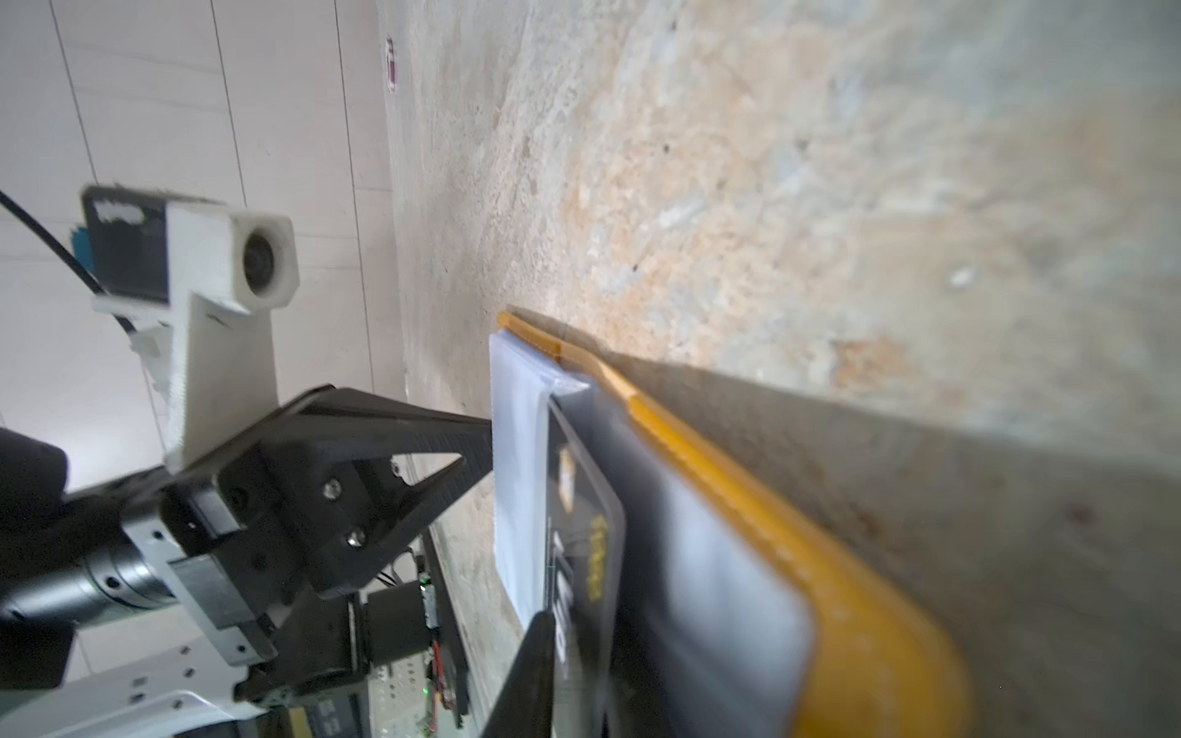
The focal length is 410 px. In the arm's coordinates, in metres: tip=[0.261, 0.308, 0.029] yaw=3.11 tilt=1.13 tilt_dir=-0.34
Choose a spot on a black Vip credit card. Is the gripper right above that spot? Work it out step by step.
Black Vip credit card: at (584, 511)
Going straight down, the gripper lands at: (637, 604)
Error right in the image ≈ 0.007 m (measured in the arm's xy plane; from this camera angle, the point appears left of the landing spot)
Error up in the image ≈ 0.030 m
Image right, in the arm's axes = (cos(yaw), sin(yaw)) = (cos(3.11), sin(3.11)) = (-1.000, 0.032)
Image up, in the arm's axes = (-sin(yaw), cos(yaw)) = (-0.032, -1.000)
Move = error right · image right + error up · image up = 0.007 · (-1.000, 0.032) + 0.030 · (-0.032, -1.000) = (-0.008, -0.030) m
New position = tip + move = (0.261, 0.308) + (-0.008, -0.030) = (0.253, 0.278) m
Distance to move = √((-0.008)² + (-0.030)²) = 0.031 m
Lined up (within 0.02 m)? 0.031 ≥ 0.02, so no
